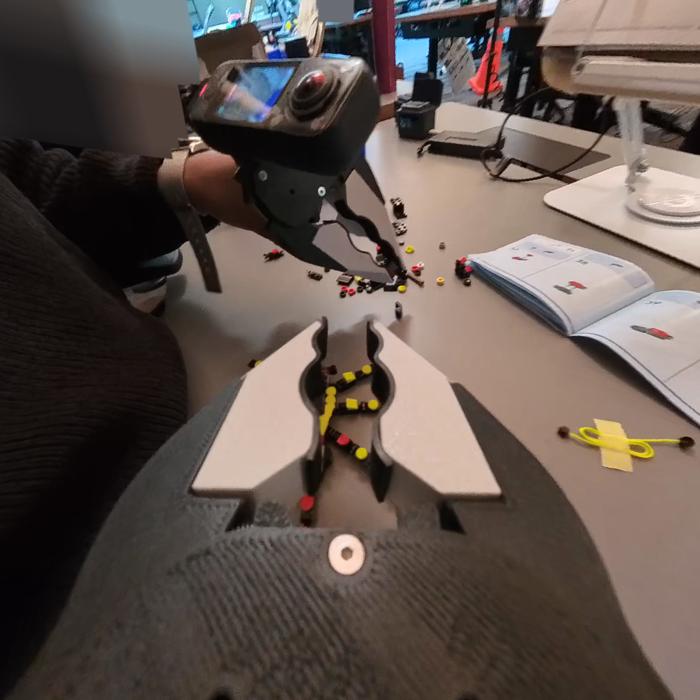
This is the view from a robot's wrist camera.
### depth from camera for the spot at pixel (342, 92)
Use centimeters.
~12.0 centimeters.

### Distance of the spot at pixel (231, 388) from the lens? Use centimeters.
~9.0 centimeters.

### Depth reading at the spot at pixel (533, 385)? Use centimeters.
~23.5 centimeters.

### Camera distance of the spot at pixel (512, 357)? Use centimeters.
~25.5 centimeters.

### Do you think the spot at pixel (673, 140) or the spot at pixel (71, 662) is closer to the camera?
The spot at pixel (71, 662).

### How far is the spot at pixel (612, 483) from where the picture was taken? Use centimeters.
~18.5 centimeters.

